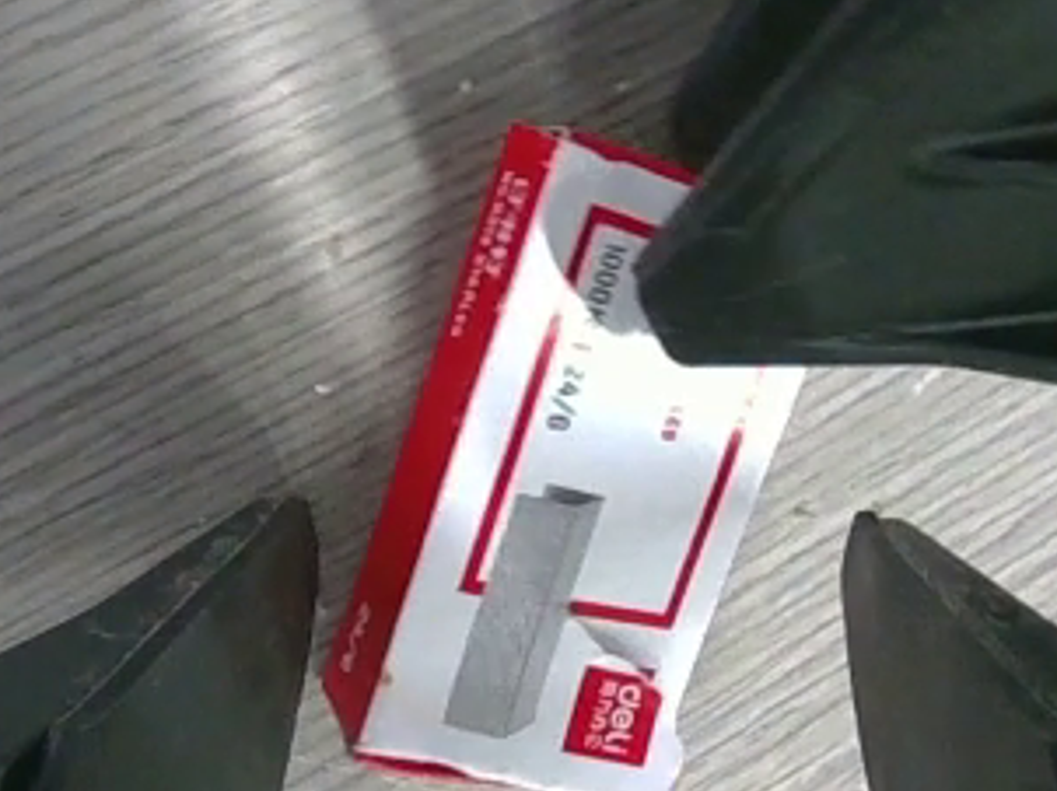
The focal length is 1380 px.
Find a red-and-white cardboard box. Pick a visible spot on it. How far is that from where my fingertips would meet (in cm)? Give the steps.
Where the fingertips would meet: pixel (571, 533), depth ~ 14.9 cm
Red-and-white cardboard box: pixel (579, 474), depth ~ 14.5 cm
Forward = object depth - fingertip depth = 14.5 - 14.9 = -0.4 cm
Right of the fingertips ~ 0.1 cm
Down from the fingertips ~ -0.7 cm
Distance = sqrt(forward**2 + right**2 + down**2) = sqrt((-0.4)**2 + 0.1**2 + (-0.7)**2) = 0.8 cm
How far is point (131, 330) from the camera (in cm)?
13.9
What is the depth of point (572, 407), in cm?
14.2
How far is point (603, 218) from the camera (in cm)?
13.8
